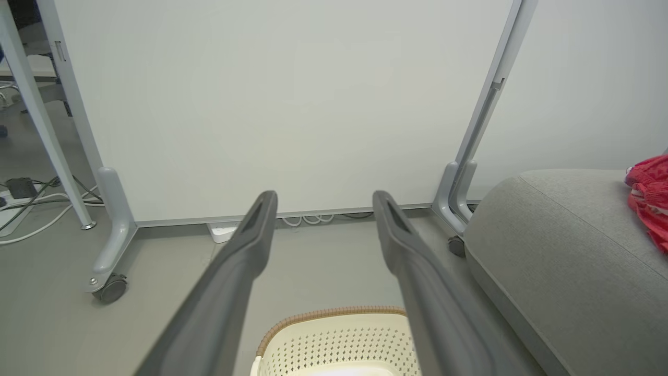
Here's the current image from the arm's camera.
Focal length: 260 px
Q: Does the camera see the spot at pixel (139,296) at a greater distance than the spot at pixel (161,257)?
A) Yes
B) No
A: B) No
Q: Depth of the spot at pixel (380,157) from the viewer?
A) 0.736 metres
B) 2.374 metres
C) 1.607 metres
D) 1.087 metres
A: A) 0.736 metres
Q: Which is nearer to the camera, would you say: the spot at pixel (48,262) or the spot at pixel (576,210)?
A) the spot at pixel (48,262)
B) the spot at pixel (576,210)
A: B) the spot at pixel (576,210)
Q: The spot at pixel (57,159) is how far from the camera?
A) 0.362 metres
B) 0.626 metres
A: B) 0.626 metres
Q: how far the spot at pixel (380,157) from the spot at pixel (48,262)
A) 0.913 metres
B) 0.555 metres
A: A) 0.913 metres
